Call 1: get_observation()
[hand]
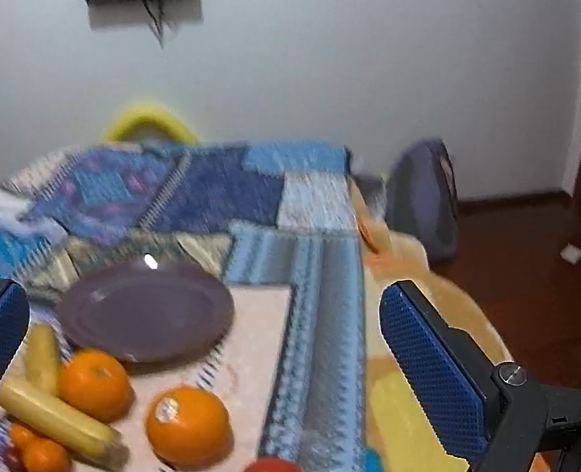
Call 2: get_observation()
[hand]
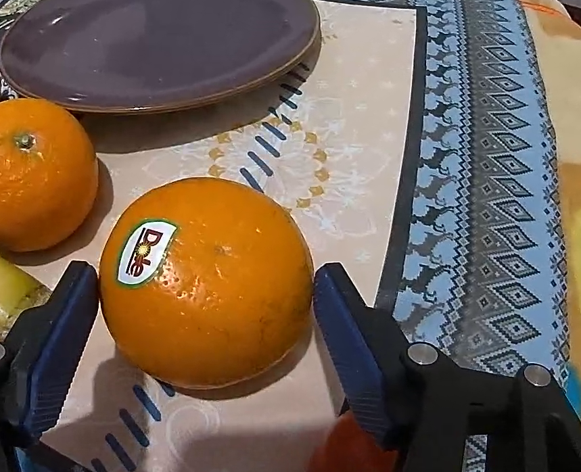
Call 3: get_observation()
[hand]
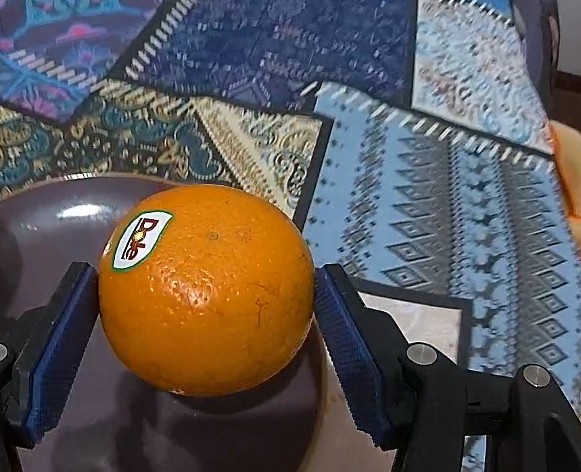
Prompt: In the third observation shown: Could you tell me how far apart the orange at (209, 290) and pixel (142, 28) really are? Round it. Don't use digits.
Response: Twenty-nine centimetres

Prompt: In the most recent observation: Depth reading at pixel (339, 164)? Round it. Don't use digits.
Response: Twenty-five centimetres

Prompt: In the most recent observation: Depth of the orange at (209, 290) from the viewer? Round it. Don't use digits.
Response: Ten centimetres

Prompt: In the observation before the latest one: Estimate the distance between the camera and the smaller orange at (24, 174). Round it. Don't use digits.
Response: Thirteen centimetres

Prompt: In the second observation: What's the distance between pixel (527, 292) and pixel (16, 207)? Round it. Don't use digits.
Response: Twenty centimetres

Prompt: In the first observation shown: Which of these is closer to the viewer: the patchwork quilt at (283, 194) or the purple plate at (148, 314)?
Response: The purple plate

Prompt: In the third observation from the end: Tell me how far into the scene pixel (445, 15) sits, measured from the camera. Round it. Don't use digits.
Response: One hundred forty-two centimetres

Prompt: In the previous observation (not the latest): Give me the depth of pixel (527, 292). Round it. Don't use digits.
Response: Fifteen centimetres

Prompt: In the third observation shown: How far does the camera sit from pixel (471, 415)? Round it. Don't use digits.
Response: Seven centimetres

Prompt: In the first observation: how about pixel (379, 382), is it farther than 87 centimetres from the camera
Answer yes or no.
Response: No

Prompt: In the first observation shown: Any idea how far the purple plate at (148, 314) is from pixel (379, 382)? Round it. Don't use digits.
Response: Twenty-six centimetres

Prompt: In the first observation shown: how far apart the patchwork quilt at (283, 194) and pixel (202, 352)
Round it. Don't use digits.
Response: Thirty-five centimetres

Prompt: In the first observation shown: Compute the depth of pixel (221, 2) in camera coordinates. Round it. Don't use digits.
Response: One hundred twenty-seven centimetres

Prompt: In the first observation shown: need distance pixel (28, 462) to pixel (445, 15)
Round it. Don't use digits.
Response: One hundred seventy-six centimetres

